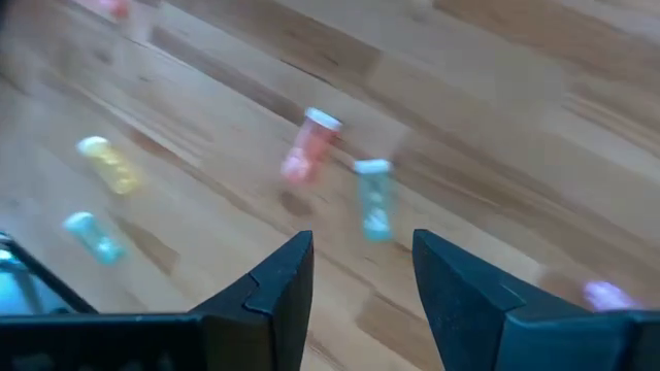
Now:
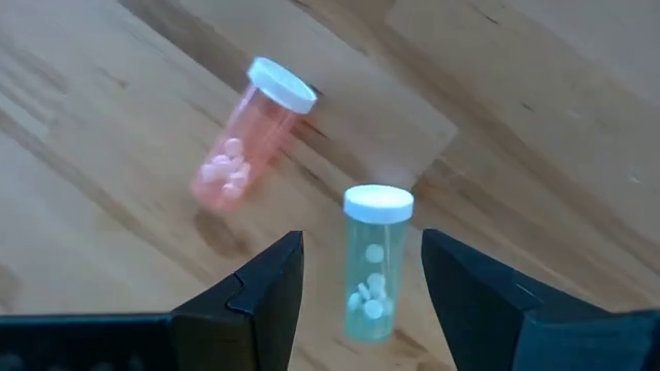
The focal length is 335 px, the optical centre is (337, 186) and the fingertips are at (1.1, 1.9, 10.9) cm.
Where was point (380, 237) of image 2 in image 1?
[377, 185]
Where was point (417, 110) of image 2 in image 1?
[389, 123]
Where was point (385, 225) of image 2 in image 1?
[379, 178]
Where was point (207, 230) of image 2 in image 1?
[287, 202]
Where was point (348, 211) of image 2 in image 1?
[358, 171]
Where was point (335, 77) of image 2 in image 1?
[348, 113]
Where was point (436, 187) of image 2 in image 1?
[405, 158]
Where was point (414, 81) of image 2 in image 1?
[386, 110]
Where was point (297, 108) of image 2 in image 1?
[330, 129]
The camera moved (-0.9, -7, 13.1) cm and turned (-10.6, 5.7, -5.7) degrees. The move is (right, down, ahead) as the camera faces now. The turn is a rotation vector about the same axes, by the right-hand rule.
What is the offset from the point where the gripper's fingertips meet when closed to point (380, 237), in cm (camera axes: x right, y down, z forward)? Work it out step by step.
Match in image 1: (377, 185)
Lens distortion: small
Corrected for the turn = (377, 185) rotated by (10.6, -5.7, 5.7) degrees = (347, 125)
Shift in y = 125 − 237 = -112 px
Pixels from centre = 125 − 186 = -61 px
Depth = (focal length × move down − pixels from centre × move ahead) ÷ shift = (335 × (-7) − (-61) × 13.1) ÷ (-112) = (-2345 − (-799.1)) ÷ (-112) = -1545.9 ÷ (-112) = 13.8 cm
Right of the camera = (x − centre x) × depth ÷ focal length = (380 − 337) × 13.8 ÷ 335 = 1.8 cm
Down from the camera = (y − centre y) × depth ÷ focal length = (237 − 186) × 13.8 ÷ 335 = 2.1 cm
Offset = (right, down, depth) − fingertips = (1.8, 2.1, 13.8) − (1.1, 1.9, 10.9) = (0.7, 0.2, 2.9) cm
Between the fingers? no
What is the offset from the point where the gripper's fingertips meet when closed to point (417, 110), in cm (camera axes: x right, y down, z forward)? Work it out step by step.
Match in image 1: (389, 123)
Lens distortion: small
Corrected for the turn = (389, 123) rotated by (10.6, -5.7, 5.7) degrees = (366, 61)
Shift in x = 366 − 417 = -51 px
Pixels from centre = 366 − 337 = 29 px
Depth = (focal length × move right − pixels from centre × move ahead) ÷ shift = (335 × (-0.9) − 29 × 13.1) ÷ (-51) = (-301.5 − 379.9) ÷ (-51) = -681.4 ÷ (-51) = 13.4 cm
Right of the camera = (x − centre x) × depth ÷ focal length = (417 − 337) × 13.4 ÷ 335 = 3.2 cm
Down from the camera = (y − centre y) × depth ÷ focal length = (110 − 186) × 13.4 ÷ 335 = -3.0 cm
Offset = (right, down, depth) − fingertips = (3.2, -3.0, 13.4) − (1.1, 1.9, 10.9) = (2.1, -4.9, 2.5) cm
Between the fingers? no
